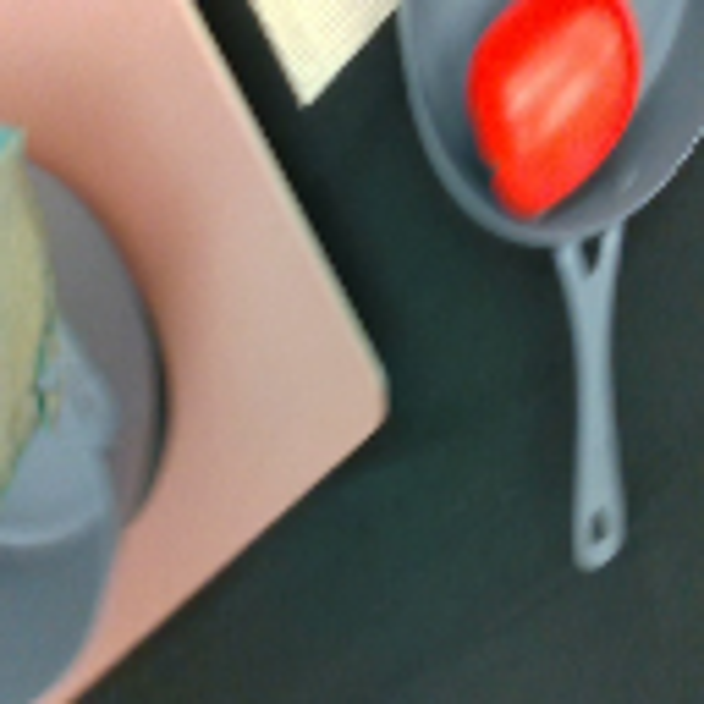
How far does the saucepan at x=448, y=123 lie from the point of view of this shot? 24 centimetres
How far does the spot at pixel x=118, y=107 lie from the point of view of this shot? 23 centimetres
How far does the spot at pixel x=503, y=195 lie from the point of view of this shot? 24 centimetres
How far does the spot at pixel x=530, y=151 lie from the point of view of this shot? 23 centimetres
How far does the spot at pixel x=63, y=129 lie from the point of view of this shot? 23 centimetres
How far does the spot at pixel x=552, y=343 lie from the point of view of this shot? 27 centimetres
